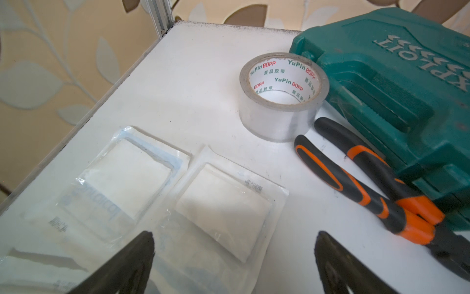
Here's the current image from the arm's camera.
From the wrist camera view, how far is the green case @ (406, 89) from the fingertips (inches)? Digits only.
8.0

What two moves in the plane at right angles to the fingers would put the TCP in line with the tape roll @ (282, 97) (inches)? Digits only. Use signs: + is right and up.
+2.6, +1.7

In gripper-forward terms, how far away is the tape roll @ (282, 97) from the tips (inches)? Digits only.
6.7

